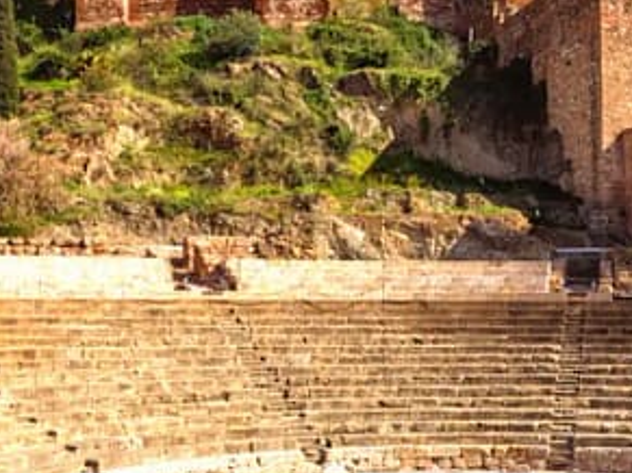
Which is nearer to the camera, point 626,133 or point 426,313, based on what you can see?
point 426,313

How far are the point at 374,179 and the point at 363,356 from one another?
1255 cm

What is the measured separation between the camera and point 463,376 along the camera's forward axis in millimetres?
18261

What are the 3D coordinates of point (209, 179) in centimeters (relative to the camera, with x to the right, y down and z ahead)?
(-282, -152, 2909)

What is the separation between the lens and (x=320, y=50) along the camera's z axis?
118 feet

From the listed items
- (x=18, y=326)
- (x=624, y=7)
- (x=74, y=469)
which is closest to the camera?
(x=74, y=469)

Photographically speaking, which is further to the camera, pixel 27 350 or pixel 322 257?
pixel 322 257

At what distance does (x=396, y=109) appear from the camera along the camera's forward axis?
107ft

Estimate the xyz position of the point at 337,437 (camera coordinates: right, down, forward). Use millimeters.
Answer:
(279, 2890, 16230)

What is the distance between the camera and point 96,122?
97.5ft

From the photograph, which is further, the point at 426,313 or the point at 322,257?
the point at 322,257

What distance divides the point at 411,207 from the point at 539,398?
11378 millimetres

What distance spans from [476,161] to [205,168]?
804 centimetres

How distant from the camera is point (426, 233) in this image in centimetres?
2766

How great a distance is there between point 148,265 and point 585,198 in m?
13.4

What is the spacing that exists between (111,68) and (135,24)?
5.48m

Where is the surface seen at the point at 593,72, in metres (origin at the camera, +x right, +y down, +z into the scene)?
(7.16, -4.31, 30.38)

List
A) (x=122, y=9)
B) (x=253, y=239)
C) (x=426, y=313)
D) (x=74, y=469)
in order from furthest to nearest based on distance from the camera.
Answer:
(x=122, y=9) > (x=253, y=239) > (x=426, y=313) > (x=74, y=469)

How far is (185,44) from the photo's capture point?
35.5 meters

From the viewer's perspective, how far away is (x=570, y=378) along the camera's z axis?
18.3 meters

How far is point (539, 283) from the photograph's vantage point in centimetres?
2298

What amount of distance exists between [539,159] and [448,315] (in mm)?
13408

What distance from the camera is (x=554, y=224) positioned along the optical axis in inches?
1162
